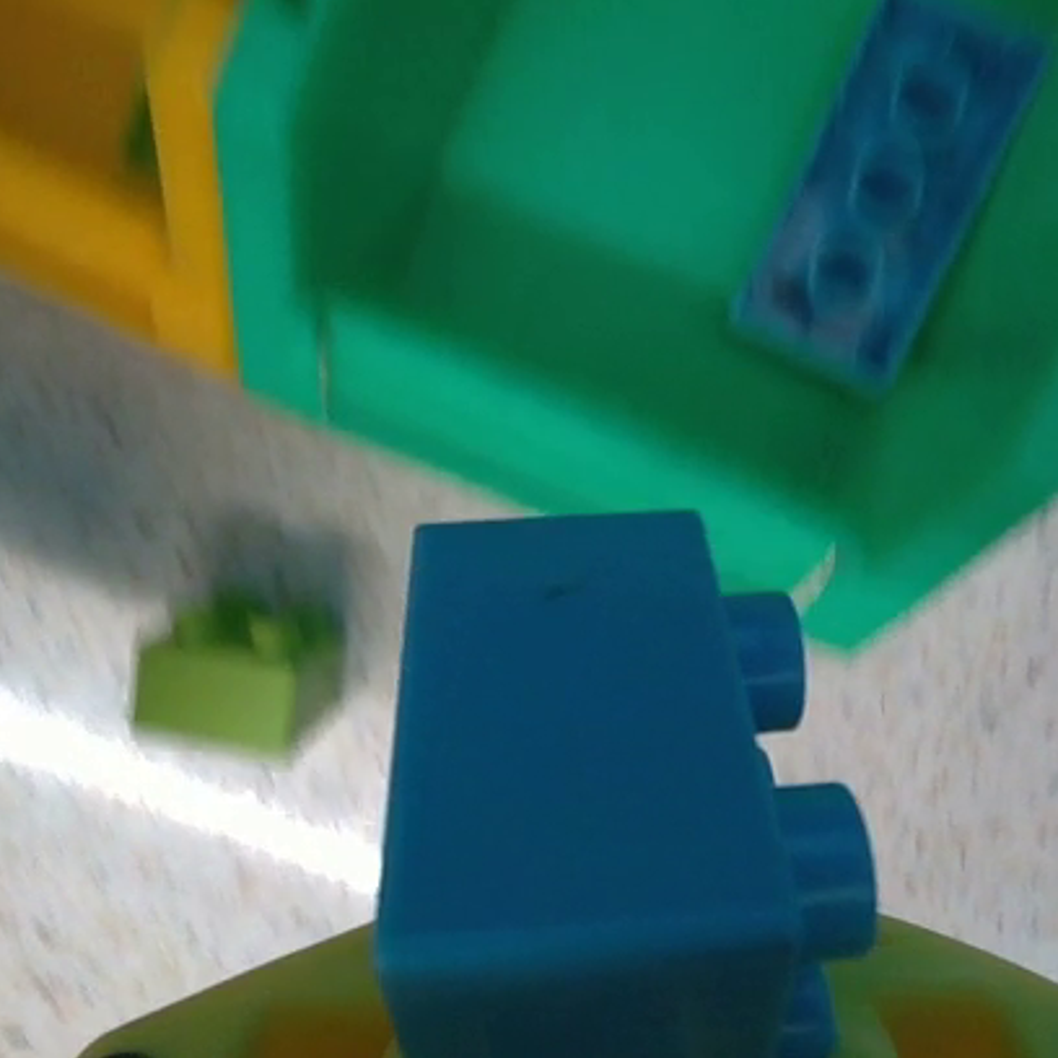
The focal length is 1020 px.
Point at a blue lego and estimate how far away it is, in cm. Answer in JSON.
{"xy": [615, 911], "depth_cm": 5.1}
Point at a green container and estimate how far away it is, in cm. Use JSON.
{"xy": [517, 151], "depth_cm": 19.9}
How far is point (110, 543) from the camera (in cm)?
22.0
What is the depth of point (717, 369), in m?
0.204
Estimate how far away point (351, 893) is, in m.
0.231
